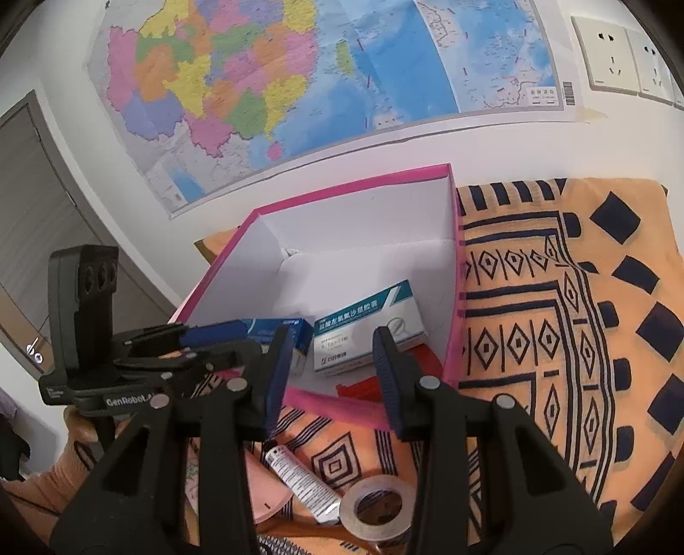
**Find the depth of the spot at pixel (204,157). In centimeters, please. Round it. Just the number.**
45

**Is the camera closer to the spot at pixel (520,206) than to the spot at pixel (314,108)? (Y/N)**
Y.

**Depth of the spot at pixel (399,273) from the viewer, in centimeters? Round it. Just the number.**
31

**Along the viewing direction, how far away is the spot at pixel (204,264), in centimeters? Round it. Just the number.**
82

**If you stretched a string from the spot at pixel (520,206) straight to the spot at pixel (204,264), how long would it be, in centimeters? Round it. Just the number.**
88

**Report the depth value at the spot at pixel (423,94). In centimeters, please. Round it. Just the number.**
23

